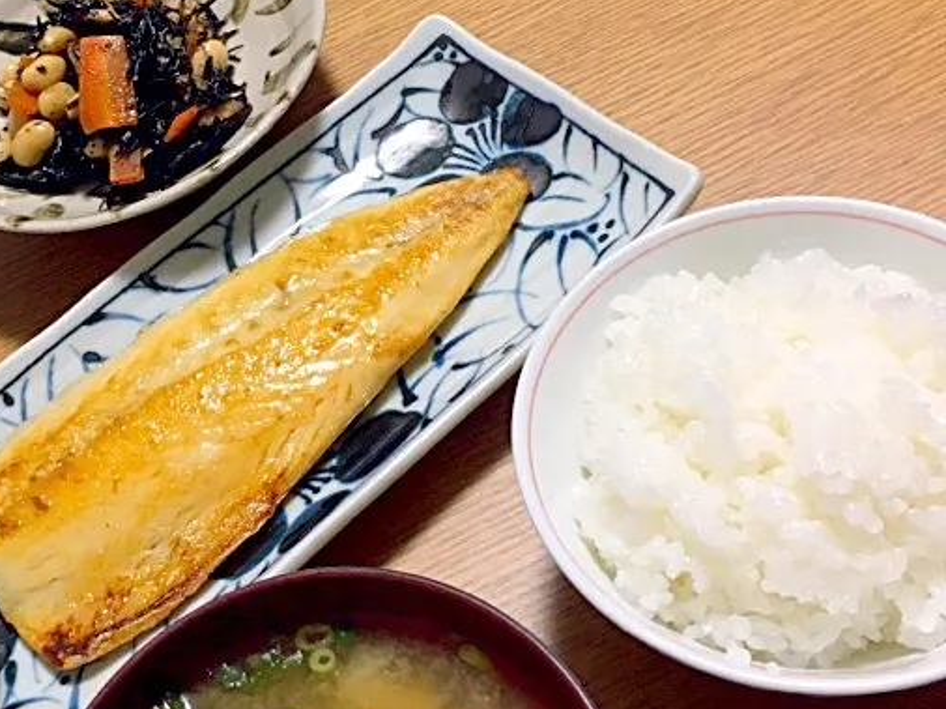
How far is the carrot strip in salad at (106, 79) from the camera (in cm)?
48.3
